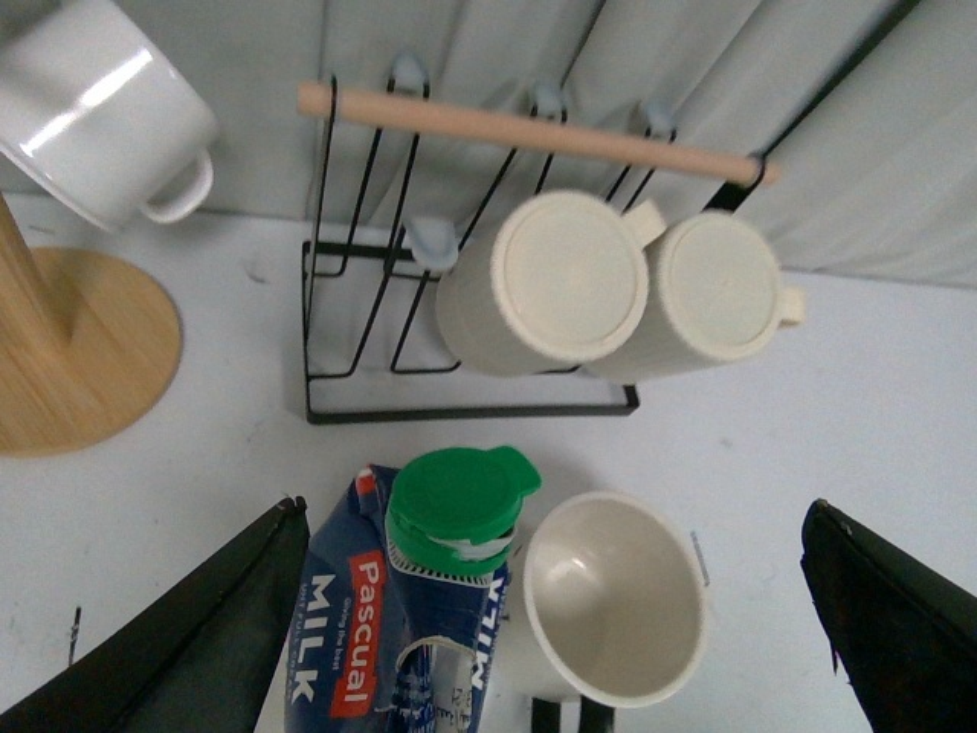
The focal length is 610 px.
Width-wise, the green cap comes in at 1.2 inches.
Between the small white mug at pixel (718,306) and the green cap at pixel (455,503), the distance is 7.7 inches.
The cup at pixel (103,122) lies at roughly 8.9 inches from the camera.
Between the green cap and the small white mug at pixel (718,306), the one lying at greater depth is the small white mug.
